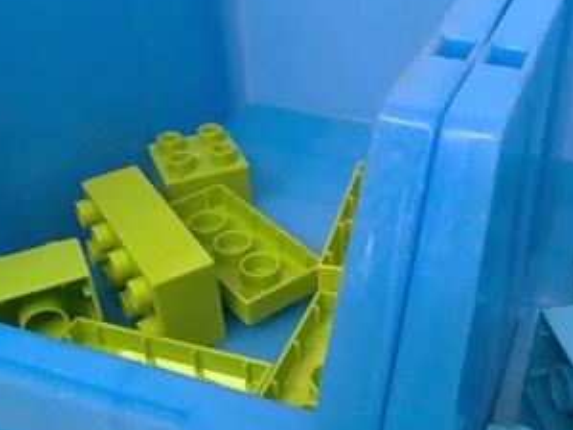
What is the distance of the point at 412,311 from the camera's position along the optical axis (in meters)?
0.127

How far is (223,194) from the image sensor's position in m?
0.285

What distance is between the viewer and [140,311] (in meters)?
0.232

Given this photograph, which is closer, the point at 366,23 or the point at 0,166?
the point at 0,166

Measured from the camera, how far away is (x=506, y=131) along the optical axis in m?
0.128

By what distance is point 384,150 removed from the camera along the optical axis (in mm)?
129

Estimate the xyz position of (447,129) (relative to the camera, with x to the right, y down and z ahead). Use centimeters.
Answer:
(2.7, -1.4, 12.5)

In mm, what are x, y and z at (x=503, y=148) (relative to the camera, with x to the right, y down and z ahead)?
(37, -11, 126)

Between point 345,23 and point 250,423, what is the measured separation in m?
0.223

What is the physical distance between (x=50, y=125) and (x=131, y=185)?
31mm

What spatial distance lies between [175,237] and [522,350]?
0.113 m

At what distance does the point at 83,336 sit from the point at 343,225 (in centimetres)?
8.8

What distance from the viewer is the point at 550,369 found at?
0.200m

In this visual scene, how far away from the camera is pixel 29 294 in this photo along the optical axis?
216 millimetres

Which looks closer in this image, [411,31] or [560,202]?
[560,202]

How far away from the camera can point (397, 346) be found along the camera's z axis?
130 millimetres

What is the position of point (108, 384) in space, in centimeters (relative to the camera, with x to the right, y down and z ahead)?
(-3.6, 3.5, 15.9)

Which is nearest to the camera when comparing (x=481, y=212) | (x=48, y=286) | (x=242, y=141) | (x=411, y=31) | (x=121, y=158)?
(x=481, y=212)

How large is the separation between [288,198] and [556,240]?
10.7 cm

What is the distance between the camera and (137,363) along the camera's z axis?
16.3cm

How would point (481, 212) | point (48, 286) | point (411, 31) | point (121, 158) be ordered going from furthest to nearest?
point (411, 31) > point (121, 158) > point (48, 286) > point (481, 212)

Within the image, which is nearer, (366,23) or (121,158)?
(121,158)

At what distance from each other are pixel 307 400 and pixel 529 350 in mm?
72
